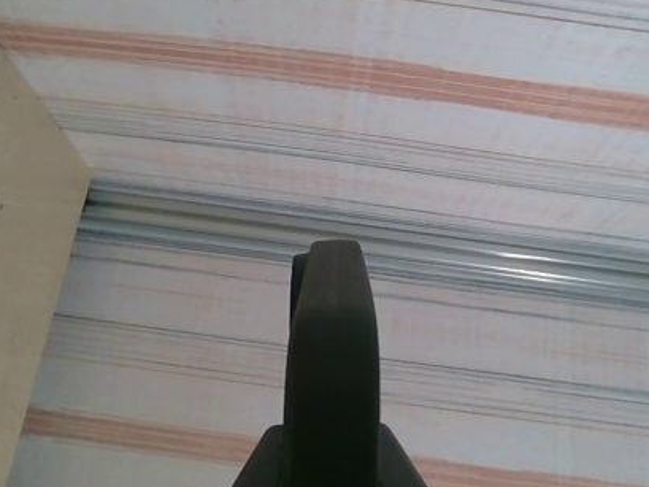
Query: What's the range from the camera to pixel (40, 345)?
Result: 61.8 cm
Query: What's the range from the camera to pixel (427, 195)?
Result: 64.6 cm
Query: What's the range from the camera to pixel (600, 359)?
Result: 72.2 cm
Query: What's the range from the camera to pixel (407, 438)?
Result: 68.4 cm
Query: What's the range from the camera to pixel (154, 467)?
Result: 66.2 cm
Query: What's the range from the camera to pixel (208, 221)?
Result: 73.4 cm
